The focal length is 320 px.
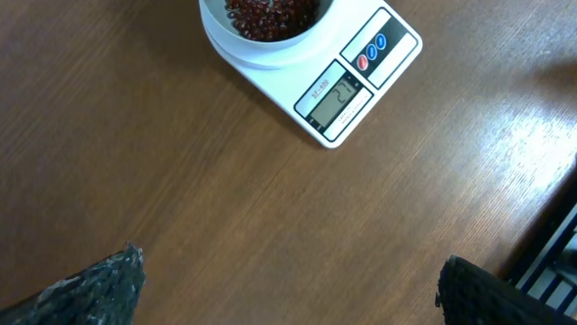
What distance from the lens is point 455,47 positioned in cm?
34.2

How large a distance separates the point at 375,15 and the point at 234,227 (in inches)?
10.54

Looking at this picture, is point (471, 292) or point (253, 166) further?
point (253, 166)

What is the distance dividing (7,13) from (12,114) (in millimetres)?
115

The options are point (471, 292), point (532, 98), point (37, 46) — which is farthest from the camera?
point (37, 46)

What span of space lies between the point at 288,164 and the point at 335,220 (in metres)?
0.078

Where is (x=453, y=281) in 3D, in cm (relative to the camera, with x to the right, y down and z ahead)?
(4.7, 3.4, 9.0)

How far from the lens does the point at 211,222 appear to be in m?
0.346

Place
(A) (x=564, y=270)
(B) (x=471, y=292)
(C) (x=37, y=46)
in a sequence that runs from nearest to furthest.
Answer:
(B) (x=471, y=292)
(A) (x=564, y=270)
(C) (x=37, y=46)

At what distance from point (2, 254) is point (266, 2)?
0.390 m

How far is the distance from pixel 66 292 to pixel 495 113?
1.288 feet

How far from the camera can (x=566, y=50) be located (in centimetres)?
33.7

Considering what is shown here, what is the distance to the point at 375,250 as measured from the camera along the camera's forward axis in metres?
0.339

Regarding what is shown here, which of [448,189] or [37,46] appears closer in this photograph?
[448,189]

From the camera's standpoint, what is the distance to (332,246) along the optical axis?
0.341m

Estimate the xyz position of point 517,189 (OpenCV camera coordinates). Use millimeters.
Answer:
(248, 30, 336)

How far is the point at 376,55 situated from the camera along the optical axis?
1.071 ft

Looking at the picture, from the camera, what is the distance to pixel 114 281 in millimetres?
81

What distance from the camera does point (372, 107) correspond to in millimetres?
343

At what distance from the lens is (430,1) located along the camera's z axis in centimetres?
34.4

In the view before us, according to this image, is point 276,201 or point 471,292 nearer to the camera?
point 471,292

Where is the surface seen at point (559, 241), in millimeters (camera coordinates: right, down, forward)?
(277, 80, 315)

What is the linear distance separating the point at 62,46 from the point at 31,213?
18.8 cm
